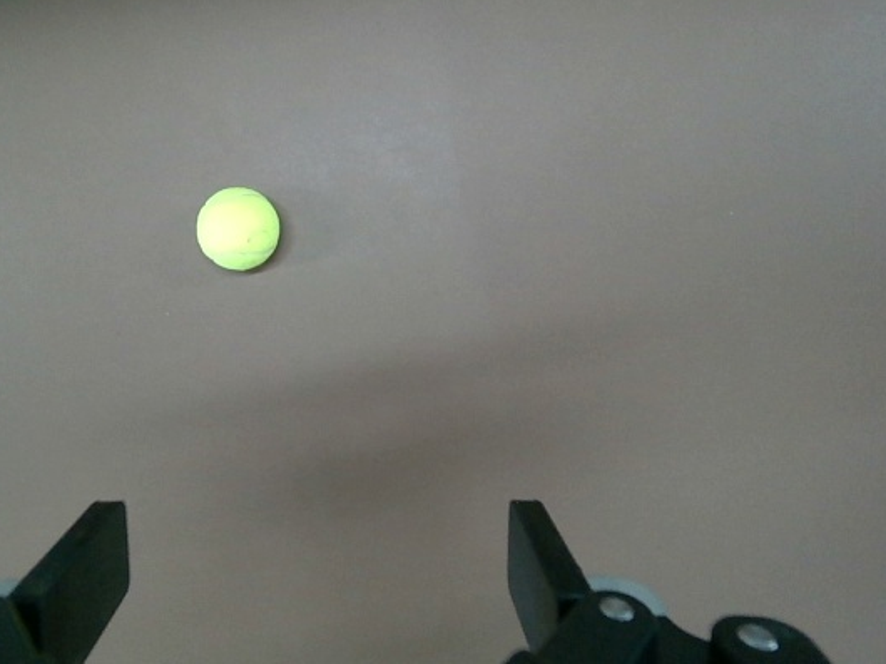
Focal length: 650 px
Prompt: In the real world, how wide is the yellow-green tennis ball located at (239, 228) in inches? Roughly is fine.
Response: I'd say 3 inches.

